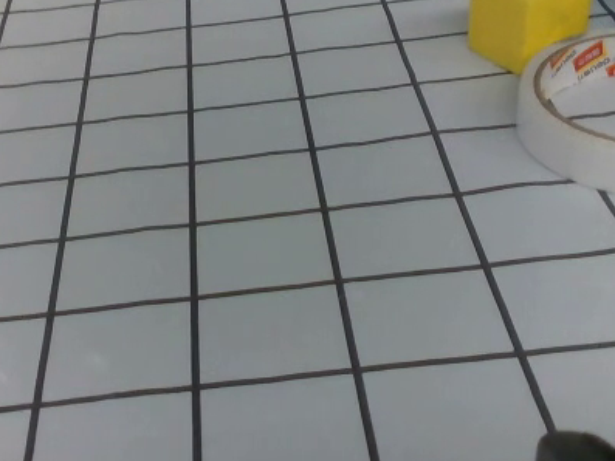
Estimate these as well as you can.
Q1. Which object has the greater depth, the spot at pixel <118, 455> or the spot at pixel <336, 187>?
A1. the spot at pixel <336, 187>

